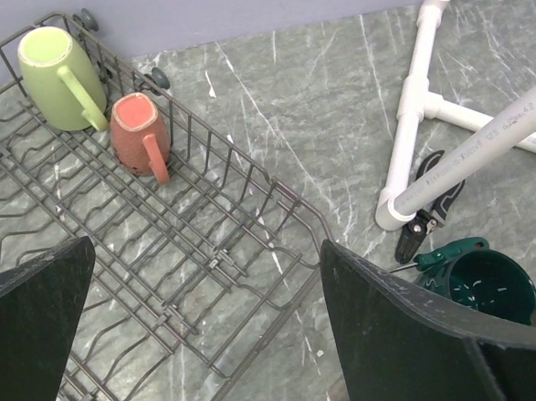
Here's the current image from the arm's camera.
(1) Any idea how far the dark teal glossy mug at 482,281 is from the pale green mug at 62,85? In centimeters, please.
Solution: Roughly 50.2cm
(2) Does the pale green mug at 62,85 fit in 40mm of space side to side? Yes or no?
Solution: No
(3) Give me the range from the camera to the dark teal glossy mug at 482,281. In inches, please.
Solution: Roughly 16.5in
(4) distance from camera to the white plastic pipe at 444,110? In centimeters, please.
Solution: Roughly 52.9cm
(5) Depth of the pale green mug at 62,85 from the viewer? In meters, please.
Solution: Roughly 0.428m
